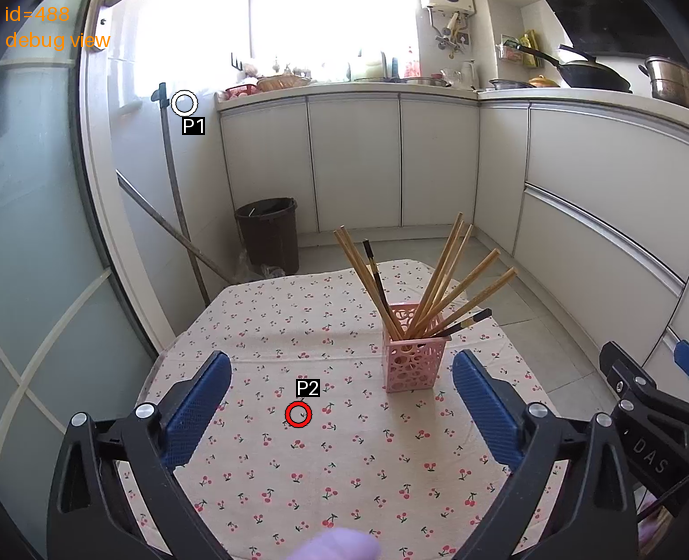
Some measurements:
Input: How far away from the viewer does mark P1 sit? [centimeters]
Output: 67.7
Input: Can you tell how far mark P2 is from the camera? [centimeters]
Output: 32.4
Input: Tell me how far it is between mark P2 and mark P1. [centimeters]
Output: 98.9
